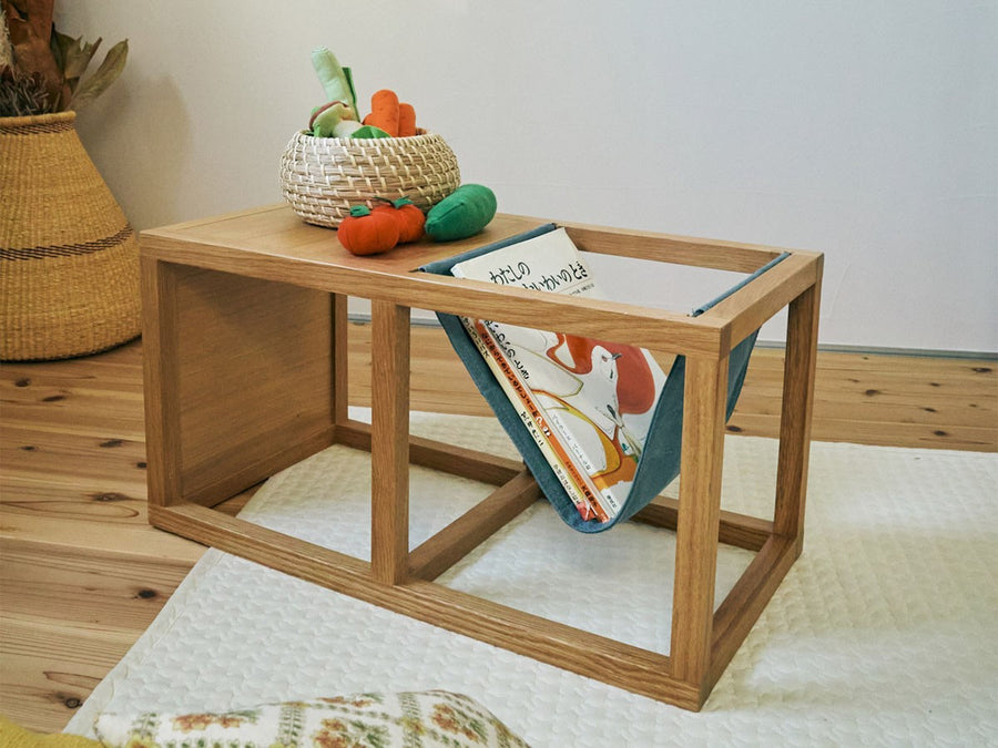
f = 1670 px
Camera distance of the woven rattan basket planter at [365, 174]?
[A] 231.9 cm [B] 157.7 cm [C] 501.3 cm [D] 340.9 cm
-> B
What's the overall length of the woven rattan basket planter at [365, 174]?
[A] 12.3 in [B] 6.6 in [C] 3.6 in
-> B
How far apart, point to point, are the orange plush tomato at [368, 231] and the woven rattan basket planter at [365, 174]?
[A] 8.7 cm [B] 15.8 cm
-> A
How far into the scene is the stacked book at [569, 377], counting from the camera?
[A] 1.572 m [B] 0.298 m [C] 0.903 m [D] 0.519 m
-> A
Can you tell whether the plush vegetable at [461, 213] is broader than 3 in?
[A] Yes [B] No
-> B
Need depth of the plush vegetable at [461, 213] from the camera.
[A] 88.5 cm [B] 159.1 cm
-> B
